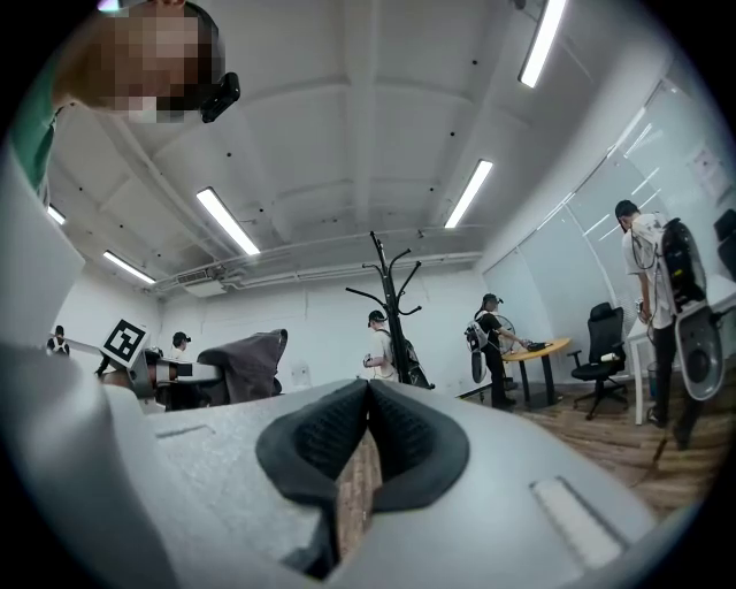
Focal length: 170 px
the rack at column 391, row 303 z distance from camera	2.6 ft
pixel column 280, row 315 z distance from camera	11.2 ft
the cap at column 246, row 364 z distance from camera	0.8 ft
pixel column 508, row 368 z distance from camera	9.4 ft
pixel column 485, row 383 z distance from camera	9.8 ft
